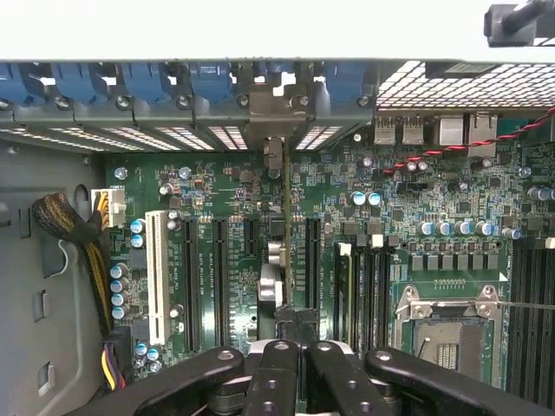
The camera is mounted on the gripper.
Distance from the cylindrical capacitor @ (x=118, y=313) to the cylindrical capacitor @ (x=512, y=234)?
The vector from the cylindrical capacitor @ (x=512, y=234) to the cylindrical capacitor @ (x=118, y=313) has a length of 26.7 centimeters.

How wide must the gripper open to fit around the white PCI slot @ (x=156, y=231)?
The white PCI slot @ (x=156, y=231) has a width of 1.3 centimeters.

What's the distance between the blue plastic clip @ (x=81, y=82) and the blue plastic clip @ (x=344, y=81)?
The distance from the blue plastic clip @ (x=81, y=82) to the blue plastic clip @ (x=344, y=81) is 7.9 centimeters.

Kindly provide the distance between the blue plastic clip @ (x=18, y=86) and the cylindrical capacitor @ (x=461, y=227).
The direct distance between the blue plastic clip @ (x=18, y=86) and the cylindrical capacitor @ (x=461, y=227) works out to 24.1 centimeters.

